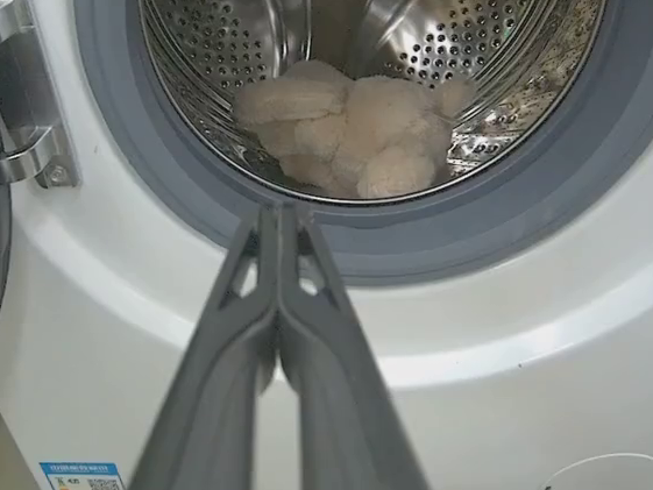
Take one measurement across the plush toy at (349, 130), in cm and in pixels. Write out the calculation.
Real size ≈ 20.7 cm
Opposite edges: (236, 117), (449, 143)
Size in pixels = √((449 − 236)² + (143 − 117)²) = 215 px
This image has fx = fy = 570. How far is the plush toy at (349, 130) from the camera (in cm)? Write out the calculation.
Depth = focal length × real size ÷ size in pixels = 570 × 20.7 ÷ 215 = 54.9 cm
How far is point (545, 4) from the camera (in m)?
0.667
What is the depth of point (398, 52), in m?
0.706
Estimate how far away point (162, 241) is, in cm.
38.6
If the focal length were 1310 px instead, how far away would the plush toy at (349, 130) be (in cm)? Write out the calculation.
Depth = focal length × real size ÷ size in pixels = 1310 × 20.7 ÷ 215 = 126.1 cm
